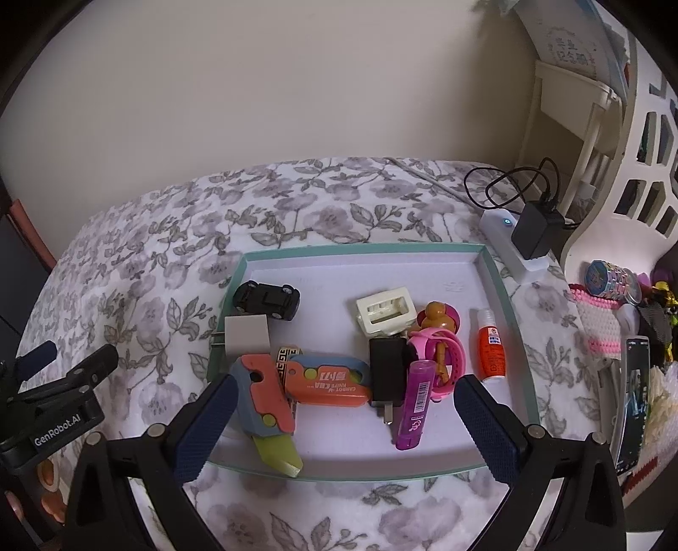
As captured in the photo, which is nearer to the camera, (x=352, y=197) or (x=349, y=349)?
(x=349, y=349)

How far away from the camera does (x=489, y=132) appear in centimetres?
42.1

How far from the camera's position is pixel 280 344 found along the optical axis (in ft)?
0.837

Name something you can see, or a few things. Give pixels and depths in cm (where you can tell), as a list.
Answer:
- orange plastic carrot knife (329,380): 20.0 cm
- orange glue bottle (490,354): 20.9 cm
- pink band (451,356)
- smooth purple tube (415,405): 17.1 cm

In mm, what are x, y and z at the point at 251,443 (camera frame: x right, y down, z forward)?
(-83, 131, 200)

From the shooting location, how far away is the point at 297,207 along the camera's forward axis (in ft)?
1.268

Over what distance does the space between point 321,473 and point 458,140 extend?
62.1 centimetres

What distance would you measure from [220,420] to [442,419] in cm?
18.7

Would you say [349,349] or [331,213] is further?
[331,213]

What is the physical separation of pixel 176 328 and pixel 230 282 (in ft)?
0.331

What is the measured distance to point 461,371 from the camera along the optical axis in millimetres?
195

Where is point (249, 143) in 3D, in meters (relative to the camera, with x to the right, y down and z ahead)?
(-0.209, -0.345, 0.477)

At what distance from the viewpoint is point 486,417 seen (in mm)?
74

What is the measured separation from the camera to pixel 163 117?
15.63 inches

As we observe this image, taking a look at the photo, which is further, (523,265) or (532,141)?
(532,141)

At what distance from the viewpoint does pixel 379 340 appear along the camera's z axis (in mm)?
203

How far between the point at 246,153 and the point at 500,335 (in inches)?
23.24

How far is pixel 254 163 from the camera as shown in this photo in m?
0.518
